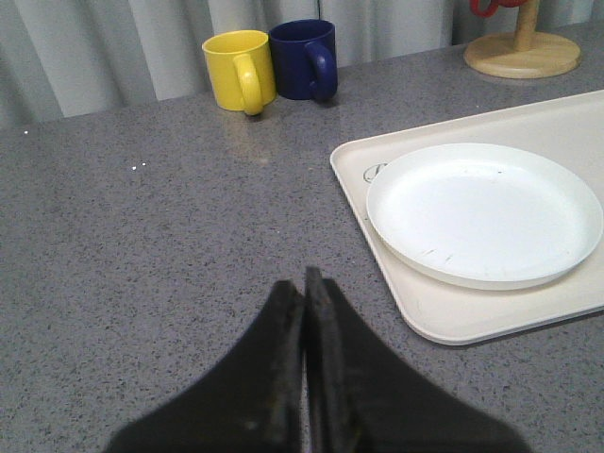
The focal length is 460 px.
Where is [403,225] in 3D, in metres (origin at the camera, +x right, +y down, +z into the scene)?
(0.089, 0.017, 0.407)

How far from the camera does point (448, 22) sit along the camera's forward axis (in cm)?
70.5

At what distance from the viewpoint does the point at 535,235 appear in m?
0.380

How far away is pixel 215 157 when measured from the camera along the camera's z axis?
1.777 ft

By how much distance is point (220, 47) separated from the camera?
63.7cm

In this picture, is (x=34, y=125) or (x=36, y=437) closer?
(x=36, y=437)

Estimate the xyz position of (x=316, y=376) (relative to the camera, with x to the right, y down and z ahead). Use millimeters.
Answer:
(3, 36, 97)

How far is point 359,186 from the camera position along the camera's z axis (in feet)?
1.517

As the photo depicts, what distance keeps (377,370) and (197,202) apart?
415 millimetres

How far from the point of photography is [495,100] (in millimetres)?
575

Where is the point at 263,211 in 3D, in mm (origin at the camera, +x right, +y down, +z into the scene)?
(-38, 6, 449)

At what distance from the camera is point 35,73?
2.138 feet

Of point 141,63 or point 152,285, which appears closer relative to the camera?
point 152,285

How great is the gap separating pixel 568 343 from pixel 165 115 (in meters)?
0.542

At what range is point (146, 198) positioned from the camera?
48.8cm

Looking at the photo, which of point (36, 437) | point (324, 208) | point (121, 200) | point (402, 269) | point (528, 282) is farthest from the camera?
point (121, 200)

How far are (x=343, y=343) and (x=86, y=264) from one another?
388mm

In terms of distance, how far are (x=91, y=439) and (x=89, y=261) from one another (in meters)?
0.172

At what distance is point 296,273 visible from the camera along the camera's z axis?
1.245 ft

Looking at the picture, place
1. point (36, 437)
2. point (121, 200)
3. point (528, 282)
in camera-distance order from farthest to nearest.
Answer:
point (121, 200) > point (528, 282) > point (36, 437)

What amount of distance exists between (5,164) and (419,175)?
0.501m

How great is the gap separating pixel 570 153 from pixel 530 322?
0.777 feet
